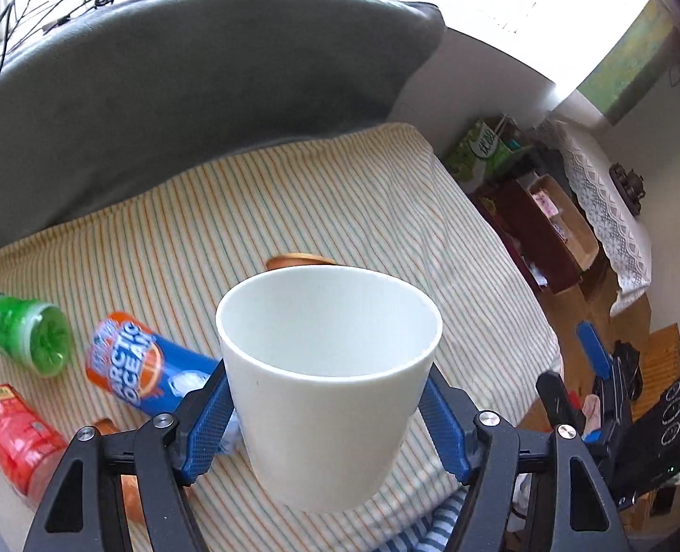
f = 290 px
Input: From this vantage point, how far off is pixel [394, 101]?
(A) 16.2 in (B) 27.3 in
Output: A
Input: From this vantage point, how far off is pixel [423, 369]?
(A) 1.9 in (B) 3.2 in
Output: B
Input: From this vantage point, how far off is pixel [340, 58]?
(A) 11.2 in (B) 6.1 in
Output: A
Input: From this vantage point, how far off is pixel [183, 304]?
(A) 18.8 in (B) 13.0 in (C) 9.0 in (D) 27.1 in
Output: C
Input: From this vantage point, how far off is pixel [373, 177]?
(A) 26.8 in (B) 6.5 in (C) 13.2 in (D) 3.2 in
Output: C
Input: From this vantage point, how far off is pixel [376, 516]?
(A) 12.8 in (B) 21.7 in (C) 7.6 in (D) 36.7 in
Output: C
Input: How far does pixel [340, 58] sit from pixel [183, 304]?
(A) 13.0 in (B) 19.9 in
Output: A
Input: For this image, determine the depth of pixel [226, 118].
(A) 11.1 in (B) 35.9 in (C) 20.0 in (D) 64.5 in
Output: A
